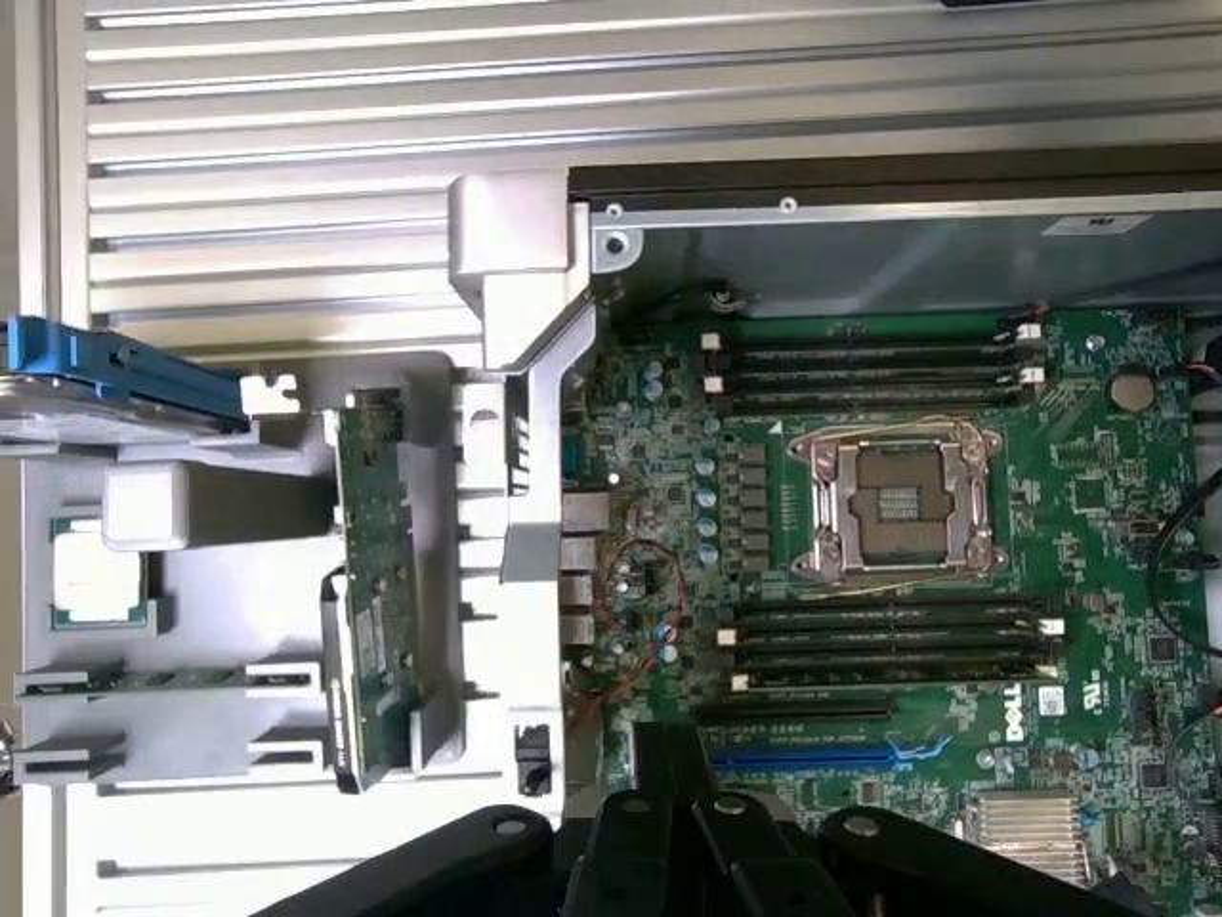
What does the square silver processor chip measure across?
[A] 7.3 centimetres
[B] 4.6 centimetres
[B]
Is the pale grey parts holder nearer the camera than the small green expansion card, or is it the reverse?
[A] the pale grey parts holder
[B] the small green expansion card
[A]
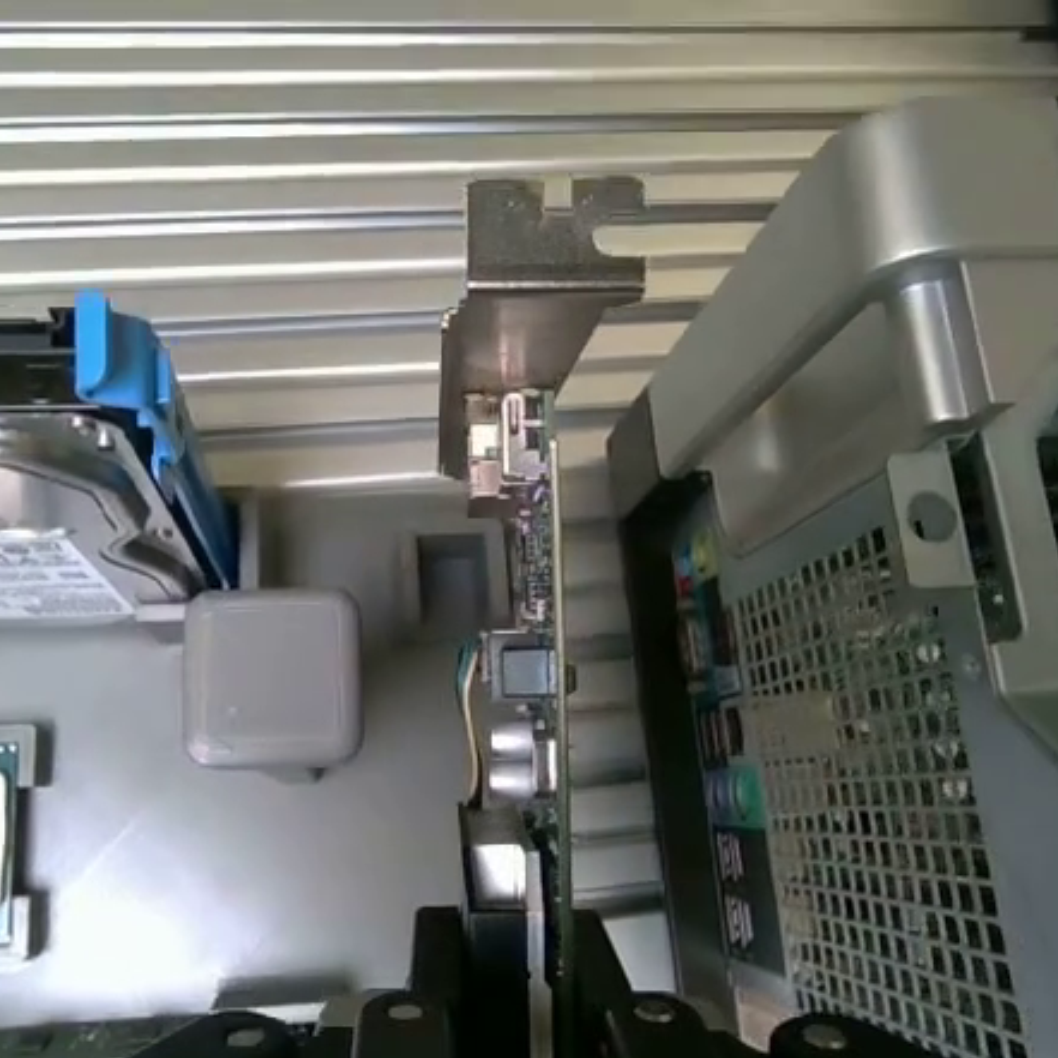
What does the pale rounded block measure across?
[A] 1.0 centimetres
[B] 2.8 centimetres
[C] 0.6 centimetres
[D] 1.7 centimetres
[B]
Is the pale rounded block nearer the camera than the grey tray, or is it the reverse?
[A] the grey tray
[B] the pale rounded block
[B]
